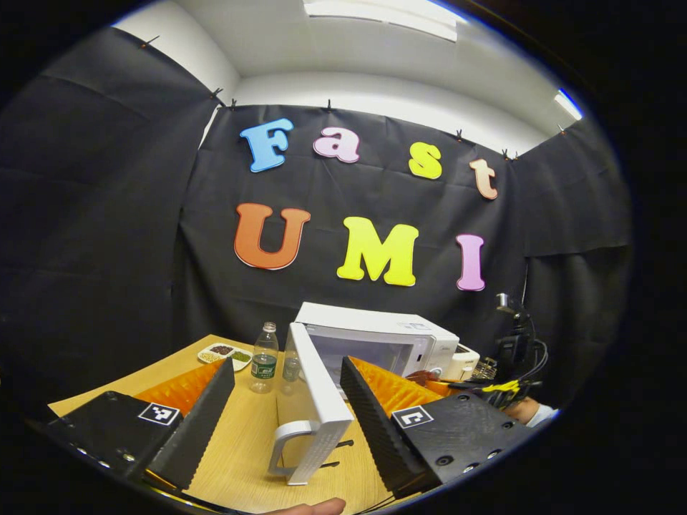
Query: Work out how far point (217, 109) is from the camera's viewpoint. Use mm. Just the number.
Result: 847
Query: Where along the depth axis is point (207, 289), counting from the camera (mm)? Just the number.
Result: 771
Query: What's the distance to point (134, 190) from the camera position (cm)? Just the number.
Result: 50.6
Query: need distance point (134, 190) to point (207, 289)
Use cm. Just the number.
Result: 52.6
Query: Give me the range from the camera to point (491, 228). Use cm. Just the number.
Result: 98.0
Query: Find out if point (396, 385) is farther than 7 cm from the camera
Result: yes
